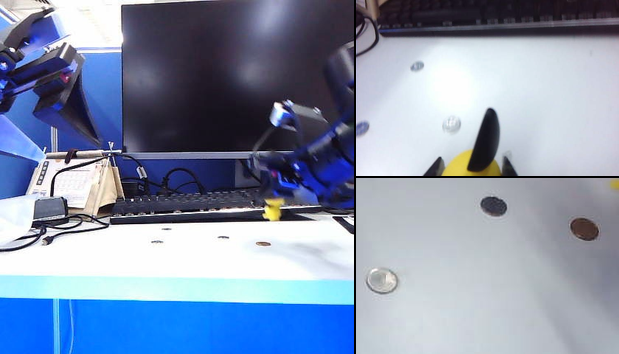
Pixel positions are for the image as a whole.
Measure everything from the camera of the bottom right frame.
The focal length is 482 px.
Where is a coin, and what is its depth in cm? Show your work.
Location: (583, 228)
Edge pixels: (570, 222), (598, 236)
Span in pixels = √((598 - 570)² + (236 - 222)²) = 31 px
Physical span ≈ 2.1 cm
Distance from the camera = focal length · physical span / span in pixels = 482 · 2.1 / 31 = 32.7 cm
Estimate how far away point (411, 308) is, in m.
0.28
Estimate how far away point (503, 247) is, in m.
0.32
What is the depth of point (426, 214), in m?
0.32
